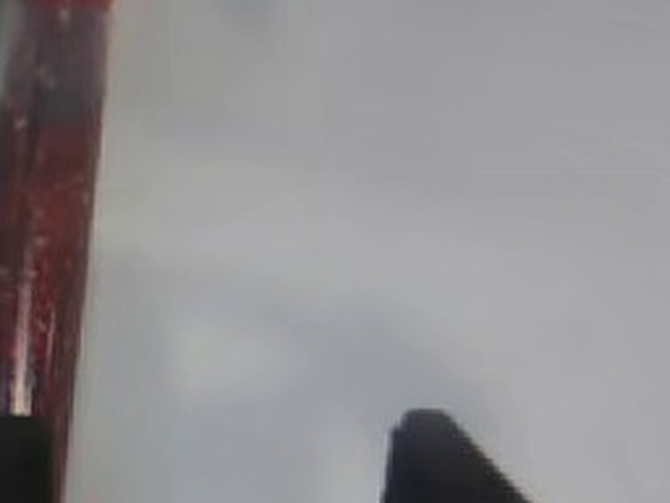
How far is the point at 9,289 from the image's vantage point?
0.17 m

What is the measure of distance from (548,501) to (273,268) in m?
0.05

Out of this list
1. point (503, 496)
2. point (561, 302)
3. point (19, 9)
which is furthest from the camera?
point (561, 302)

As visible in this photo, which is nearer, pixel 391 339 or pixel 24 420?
pixel 24 420

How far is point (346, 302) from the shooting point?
183 millimetres

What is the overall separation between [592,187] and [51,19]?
76mm

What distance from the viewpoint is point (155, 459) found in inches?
7.38

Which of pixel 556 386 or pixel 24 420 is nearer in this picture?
pixel 24 420

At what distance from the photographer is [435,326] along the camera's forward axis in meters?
0.18

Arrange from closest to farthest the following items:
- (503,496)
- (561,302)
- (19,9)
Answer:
1. (503,496)
2. (19,9)
3. (561,302)

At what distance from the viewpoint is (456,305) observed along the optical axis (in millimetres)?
184

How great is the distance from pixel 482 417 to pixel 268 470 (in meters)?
0.03

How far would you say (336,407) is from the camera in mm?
187

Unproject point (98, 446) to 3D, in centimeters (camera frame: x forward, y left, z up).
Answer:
(18.6, 3.4, -2.8)

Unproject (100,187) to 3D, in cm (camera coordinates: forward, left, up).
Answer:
(17.7, 3.3, 0.9)

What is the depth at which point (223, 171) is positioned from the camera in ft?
0.58

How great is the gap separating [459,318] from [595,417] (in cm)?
2.4

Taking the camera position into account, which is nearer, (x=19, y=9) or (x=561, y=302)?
(x=19, y=9)

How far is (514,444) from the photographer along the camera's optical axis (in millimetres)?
189

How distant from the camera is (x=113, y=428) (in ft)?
0.61

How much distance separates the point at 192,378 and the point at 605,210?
0.203ft

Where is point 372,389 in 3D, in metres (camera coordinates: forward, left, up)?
(0.186, -0.005, -0.019)

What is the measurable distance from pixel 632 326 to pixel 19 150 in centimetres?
8.7
